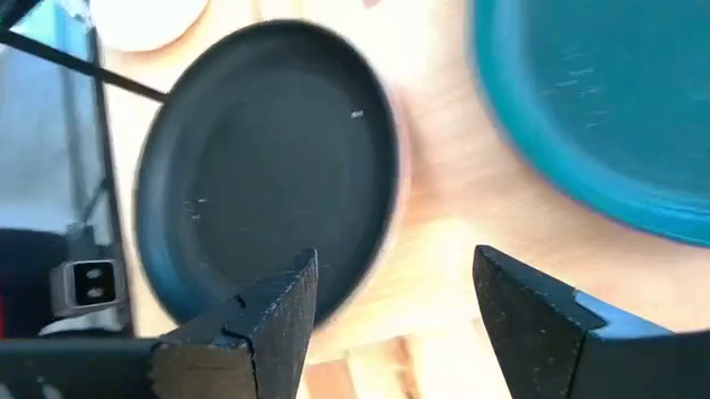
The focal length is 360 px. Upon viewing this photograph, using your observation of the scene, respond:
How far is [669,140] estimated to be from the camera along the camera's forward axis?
0.143 meters

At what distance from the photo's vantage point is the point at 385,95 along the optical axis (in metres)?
0.194

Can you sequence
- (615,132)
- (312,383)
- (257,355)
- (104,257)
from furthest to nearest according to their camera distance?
1. (104,257)
2. (312,383)
3. (615,132)
4. (257,355)

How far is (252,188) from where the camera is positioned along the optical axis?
0.240 meters

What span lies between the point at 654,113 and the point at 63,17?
62.5 cm

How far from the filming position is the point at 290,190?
22.8 cm

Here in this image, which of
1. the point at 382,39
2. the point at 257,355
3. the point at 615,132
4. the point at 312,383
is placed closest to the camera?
the point at 257,355

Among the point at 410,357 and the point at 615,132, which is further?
the point at 410,357

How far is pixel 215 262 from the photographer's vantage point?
0.244m

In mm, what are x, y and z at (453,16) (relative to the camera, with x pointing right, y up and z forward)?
(59, 109, 215)

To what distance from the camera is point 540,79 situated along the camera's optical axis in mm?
167

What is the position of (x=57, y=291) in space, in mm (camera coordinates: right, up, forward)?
(-264, -82, 324)

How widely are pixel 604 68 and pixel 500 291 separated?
0.435ft

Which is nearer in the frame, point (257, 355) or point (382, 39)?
point (257, 355)

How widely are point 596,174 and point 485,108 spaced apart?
7.0 cm

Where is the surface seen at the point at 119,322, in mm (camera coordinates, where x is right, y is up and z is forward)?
(-232, -121, 358)

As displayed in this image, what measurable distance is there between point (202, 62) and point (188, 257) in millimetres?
135

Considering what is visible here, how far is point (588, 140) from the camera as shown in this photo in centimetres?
15.4

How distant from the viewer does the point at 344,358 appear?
0.855ft

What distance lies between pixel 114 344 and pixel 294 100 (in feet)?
0.698

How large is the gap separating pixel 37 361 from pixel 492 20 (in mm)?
197

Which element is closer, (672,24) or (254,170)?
(672,24)

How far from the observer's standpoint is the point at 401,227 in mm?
209
